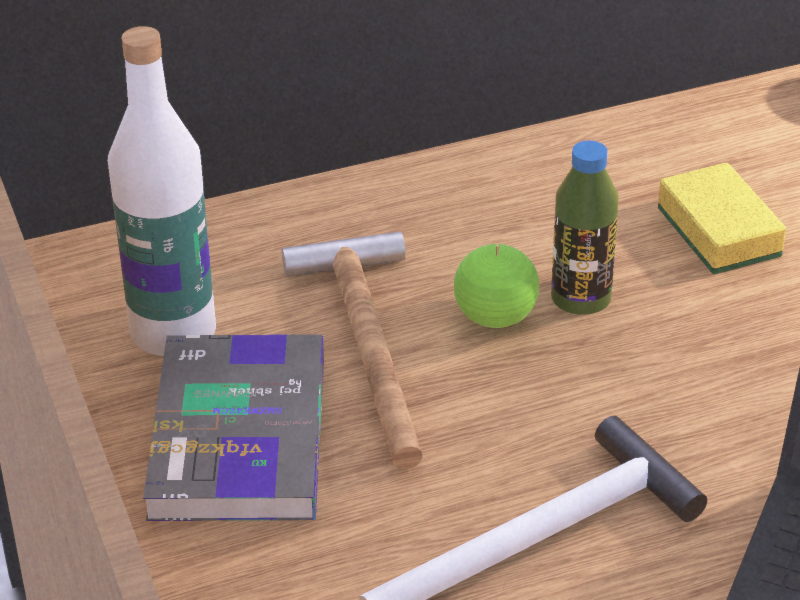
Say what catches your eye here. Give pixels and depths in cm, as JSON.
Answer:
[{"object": "sponge", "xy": [721, 218], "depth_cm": 181.8}]

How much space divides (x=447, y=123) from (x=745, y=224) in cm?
49.2

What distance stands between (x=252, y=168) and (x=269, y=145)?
3.2cm

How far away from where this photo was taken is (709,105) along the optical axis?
2.020 m

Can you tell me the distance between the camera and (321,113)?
2.137 metres

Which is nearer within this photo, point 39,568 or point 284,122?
point 39,568

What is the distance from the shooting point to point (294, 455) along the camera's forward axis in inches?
62.83

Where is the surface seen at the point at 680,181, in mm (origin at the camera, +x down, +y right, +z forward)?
(-111, 262, 1863)

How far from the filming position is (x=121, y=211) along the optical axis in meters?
1.646

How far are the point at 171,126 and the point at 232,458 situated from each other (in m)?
0.272

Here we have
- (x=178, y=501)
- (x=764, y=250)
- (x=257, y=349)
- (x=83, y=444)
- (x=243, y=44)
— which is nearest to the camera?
(x=83, y=444)

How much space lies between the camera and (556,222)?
1727mm

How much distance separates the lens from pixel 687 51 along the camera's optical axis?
226.9cm

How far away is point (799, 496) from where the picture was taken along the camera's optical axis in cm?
157.2

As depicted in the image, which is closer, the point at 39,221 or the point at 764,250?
the point at 764,250

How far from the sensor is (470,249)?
6.043 ft

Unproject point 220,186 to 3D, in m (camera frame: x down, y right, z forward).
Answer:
(-0.122, -0.194, 2.147)

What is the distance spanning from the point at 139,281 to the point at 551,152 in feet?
1.572
